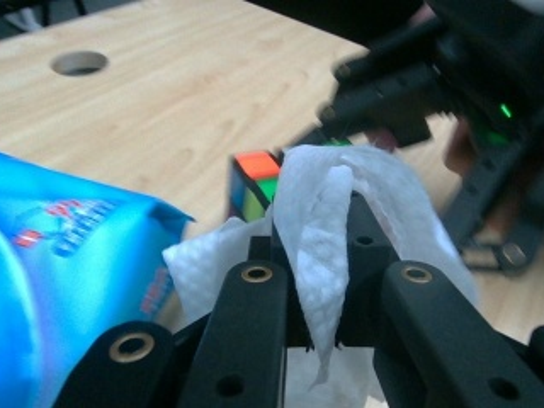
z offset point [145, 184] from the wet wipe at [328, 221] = 175 mm
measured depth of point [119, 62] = 362 mm
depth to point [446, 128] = 336 mm
